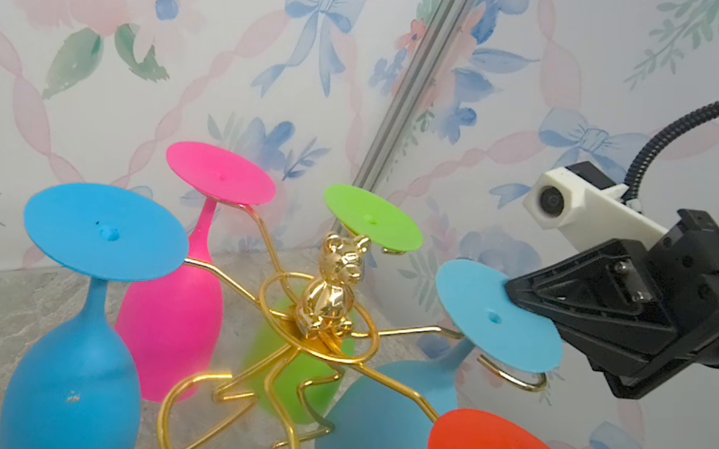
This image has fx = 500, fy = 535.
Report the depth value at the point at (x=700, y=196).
approx. 0.711m

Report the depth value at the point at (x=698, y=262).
approx. 0.321m

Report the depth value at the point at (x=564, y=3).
approx. 0.803m

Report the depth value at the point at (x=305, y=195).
approx. 0.912m

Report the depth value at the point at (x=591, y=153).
approx. 0.783m

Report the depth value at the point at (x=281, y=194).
approx. 0.867m

